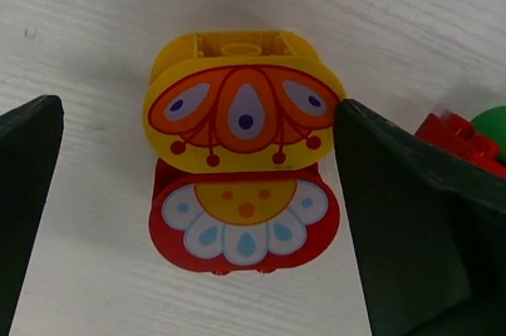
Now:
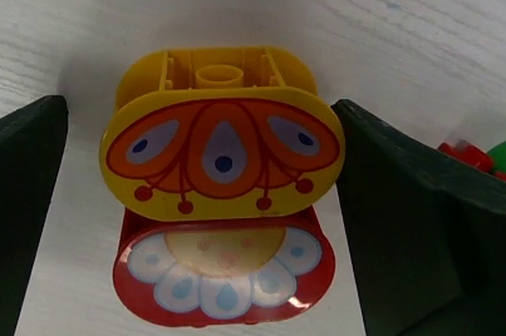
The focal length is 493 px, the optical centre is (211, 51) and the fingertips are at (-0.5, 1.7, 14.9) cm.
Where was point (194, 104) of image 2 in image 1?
[222, 69]
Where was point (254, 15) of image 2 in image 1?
[262, 5]
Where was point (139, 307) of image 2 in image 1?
[171, 253]
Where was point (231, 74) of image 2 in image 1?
[251, 49]
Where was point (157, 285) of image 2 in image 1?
[187, 231]
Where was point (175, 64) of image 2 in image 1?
[203, 43]
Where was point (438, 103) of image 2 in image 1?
[424, 77]
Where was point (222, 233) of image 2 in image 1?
[243, 185]
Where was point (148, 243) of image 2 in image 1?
[180, 193]
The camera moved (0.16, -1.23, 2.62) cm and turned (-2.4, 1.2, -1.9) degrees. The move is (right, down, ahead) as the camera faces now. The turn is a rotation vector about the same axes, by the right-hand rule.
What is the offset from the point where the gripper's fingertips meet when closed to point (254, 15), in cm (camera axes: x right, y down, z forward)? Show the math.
Match in image 1: (262, 5)
Lens distortion: small
With the camera's turn undone = (262, 5) rotated by (2.4, -1.2, 1.9) degrees = (254, -14)
Parallax in y = -14 - 15 = -29 px
Pixels from centre = -14 - 51 = -65 px
Depth = (focal length · move down - pixels from centre · move ahead) / parallax = (493 · (-1.23) - (-65) · 2.62) / (-29) = (-606.39 - (-170.3)) / (-29) = -436.09 / (-29) = 15.0 cm
Right of the camera = (x - centre x) · depth / focal length = (254 - 211) · 15.0 / 493 = 1.3 cm
Down from the camera = (y - centre y) · depth / focal length = (15 - 51) · 15.0 / 493 = -1.1 cm
Offset = (right, down, depth) - fingertips = (1.3, -1.1, 15.0) - (-0.5, 1.7, 14.9) = (1.8, -2.8, 0.1) cm
Would closing now pinch that exact spot? no
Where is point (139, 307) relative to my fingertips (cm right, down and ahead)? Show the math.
Match in image 1: (171, 253)
Lens distortion: small
With the camera's turn undone = (171, 253) rotated by (2.4, -1.2, 1.9) degrees = (155, 228)
Parallax in y = 228 - 307 = -79 px
Pixels from centre = 228 - 51 = 177 px
Depth = (focal length · move down - pixels from centre · move ahead) / parallax = (493 · (-1.23) - 177 · 2.62) / (-79) = (-606.39 - 463.74) / (-79) = -1070.13 / (-79) = 13.5 cm
Right of the camera = (x - centre x) · depth / focal length = (139 - 211) · 13.5 / 493 = -2.0 cm
Down from the camera = (y - centre y) · depth / focal length = (307 - 51) · 13.5 / 493 = 7.0 cm
Offset = (right, down, depth) - fingertips = (-2.0, 7.0, 13.5) - (-0.5, 1.7, 14.9) = (-1.5, 5.3, -1.4) cm
Would closing now pinch that exact spot? no
